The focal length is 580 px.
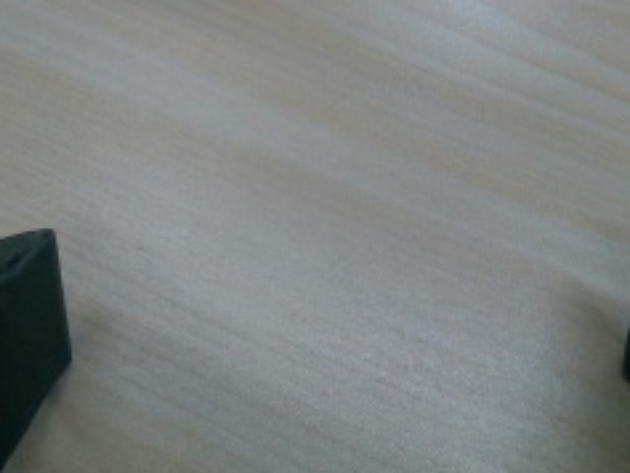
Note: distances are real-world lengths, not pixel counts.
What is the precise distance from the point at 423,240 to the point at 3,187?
3.38 inches

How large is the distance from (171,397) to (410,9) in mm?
101

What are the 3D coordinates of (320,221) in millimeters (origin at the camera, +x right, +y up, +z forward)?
(1, 3, 115)

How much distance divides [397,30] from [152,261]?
7.6cm

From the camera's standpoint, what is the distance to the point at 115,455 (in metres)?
0.10

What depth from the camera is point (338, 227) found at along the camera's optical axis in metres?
0.12

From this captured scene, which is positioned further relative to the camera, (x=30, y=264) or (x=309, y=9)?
(x=309, y=9)

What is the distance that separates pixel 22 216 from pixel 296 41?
70 millimetres

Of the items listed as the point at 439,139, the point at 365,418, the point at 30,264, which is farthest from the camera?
the point at 439,139

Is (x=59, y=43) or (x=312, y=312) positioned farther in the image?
(x=59, y=43)

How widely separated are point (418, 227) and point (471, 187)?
0.048ft

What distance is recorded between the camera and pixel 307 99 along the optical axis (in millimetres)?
125

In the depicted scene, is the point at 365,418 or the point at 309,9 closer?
the point at 365,418

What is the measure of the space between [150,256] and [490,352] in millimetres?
66

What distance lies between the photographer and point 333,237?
114 millimetres

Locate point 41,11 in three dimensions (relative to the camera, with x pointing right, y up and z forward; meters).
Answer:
(-0.065, 0.054, 0.132)

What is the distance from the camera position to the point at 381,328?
0.353 ft

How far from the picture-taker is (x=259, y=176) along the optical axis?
11.8cm

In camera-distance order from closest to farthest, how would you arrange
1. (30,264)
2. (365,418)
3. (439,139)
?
(30,264)
(365,418)
(439,139)

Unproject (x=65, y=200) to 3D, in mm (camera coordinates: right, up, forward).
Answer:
(-51, 7, 115)

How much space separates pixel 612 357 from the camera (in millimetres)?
107

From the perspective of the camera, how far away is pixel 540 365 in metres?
0.11

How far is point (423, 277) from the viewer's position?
11.1 cm
